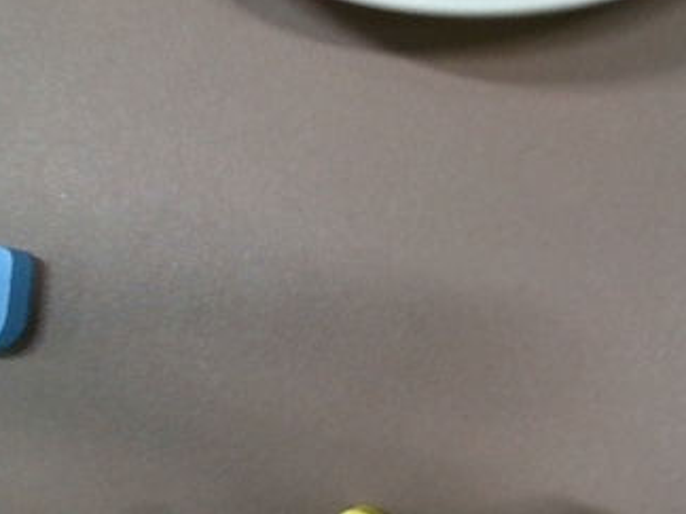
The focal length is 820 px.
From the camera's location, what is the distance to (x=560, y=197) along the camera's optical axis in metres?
0.174

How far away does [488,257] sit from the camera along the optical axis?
0.578 feet

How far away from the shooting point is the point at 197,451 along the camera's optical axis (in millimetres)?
187

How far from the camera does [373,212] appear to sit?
0.185 meters

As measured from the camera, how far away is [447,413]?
174 mm

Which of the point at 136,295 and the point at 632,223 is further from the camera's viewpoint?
the point at 136,295

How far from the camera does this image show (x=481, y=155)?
7.08 inches

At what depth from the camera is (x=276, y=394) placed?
184mm

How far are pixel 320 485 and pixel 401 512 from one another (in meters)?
0.018

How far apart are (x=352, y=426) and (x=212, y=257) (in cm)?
5.1

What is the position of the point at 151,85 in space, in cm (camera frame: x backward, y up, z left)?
(-20.4, 4.2, 4.6)

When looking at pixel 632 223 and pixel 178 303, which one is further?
pixel 178 303

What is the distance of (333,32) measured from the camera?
19.4 centimetres

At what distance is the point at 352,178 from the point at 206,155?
36 millimetres

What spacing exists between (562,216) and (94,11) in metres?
0.127

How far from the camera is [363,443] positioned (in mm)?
177

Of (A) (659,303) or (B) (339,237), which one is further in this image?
(B) (339,237)

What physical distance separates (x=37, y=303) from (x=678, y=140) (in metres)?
0.152

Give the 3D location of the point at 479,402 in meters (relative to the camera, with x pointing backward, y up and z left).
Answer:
(-0.172, -0.031, -0.029)

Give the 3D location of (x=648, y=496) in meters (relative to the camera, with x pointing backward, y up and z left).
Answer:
(-0.160, -0.049, -0.062)

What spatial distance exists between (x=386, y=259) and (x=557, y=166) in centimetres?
4.3
